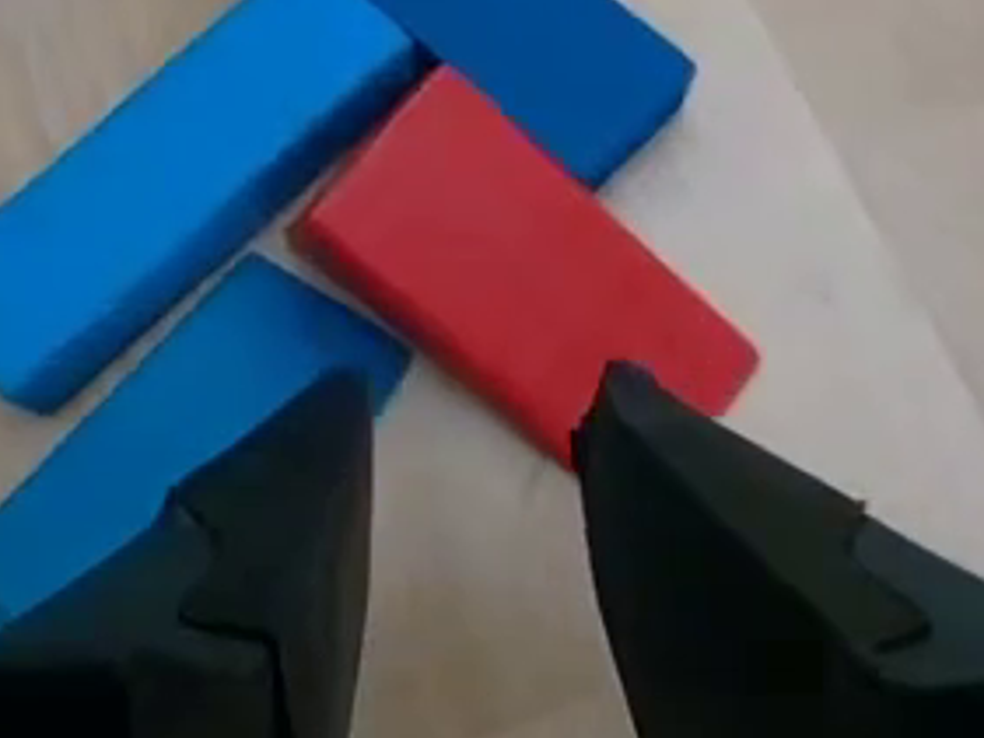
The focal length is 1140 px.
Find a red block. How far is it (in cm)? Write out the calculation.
Location: (456, 229)
Edge pixels: (457, 372), (606, 210)
Size in the image = √((606 − 457)² + (372 − 210)²) = 220 px
Physical size ≈ 2.9 cm
Depth = focal length × physical size / size in the image = 1140 × 2.9 / 220 = 15.0 cm
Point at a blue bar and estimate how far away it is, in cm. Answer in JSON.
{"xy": [253, 344], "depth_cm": 15.5}
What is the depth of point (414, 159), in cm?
14.7
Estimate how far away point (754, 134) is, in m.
0.167
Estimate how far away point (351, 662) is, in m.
0.087
